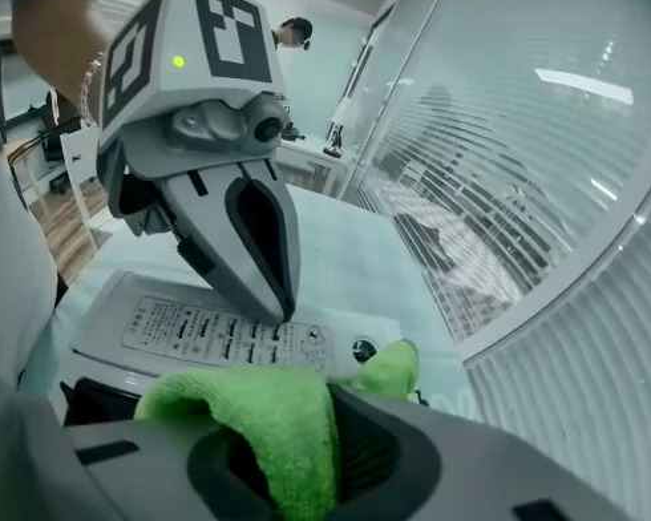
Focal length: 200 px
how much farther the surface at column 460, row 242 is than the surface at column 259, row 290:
28.9 centimetres
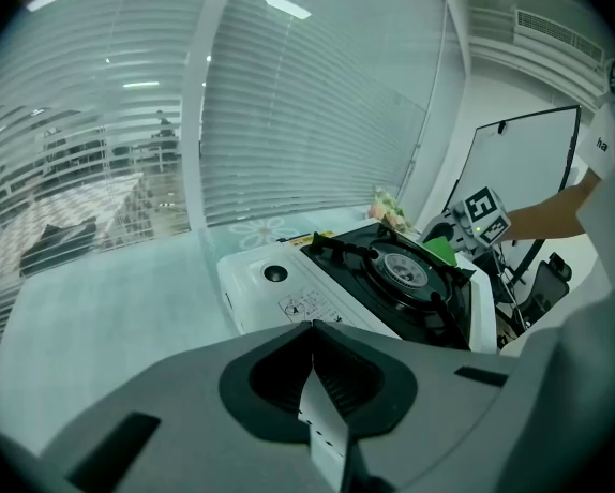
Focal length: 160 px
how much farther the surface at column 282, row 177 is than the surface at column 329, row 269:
23.7 centimetres
